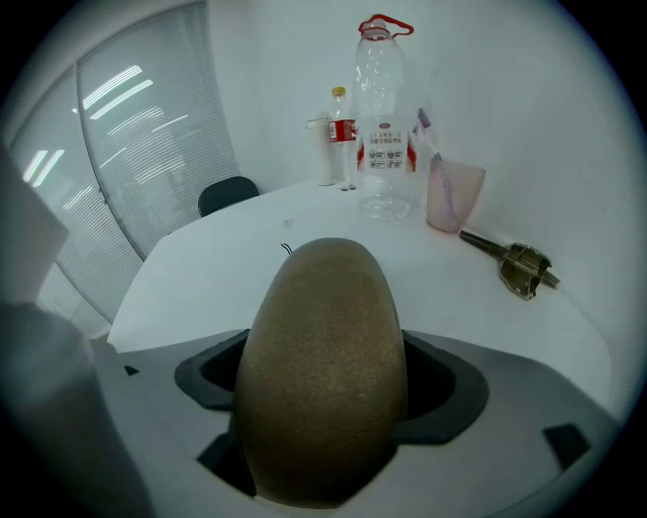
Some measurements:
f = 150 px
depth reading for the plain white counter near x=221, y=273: 19.6 centimeters
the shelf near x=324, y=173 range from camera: Not visible
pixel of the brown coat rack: Brown coat rack not found
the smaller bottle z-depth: 27.9 centimeters
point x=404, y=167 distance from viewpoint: 17.2 centimeters
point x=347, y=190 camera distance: 37.7 centimeters
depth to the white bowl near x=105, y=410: White bowl not found
